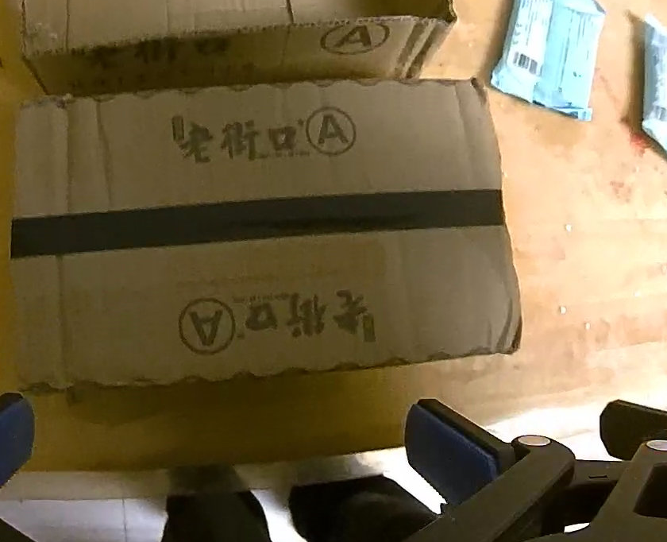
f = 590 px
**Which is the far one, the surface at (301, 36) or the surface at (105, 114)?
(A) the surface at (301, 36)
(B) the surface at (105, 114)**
(A)

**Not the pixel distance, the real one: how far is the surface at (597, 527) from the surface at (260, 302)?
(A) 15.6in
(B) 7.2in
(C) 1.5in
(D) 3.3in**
(B)

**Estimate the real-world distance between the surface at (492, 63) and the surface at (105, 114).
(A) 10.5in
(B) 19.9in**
(A)

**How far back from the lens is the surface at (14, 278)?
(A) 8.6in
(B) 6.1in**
(A)

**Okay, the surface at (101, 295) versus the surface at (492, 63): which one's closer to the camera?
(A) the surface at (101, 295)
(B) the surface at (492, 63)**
(A)

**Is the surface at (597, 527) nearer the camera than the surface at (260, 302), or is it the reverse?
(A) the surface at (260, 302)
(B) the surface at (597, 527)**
(B)

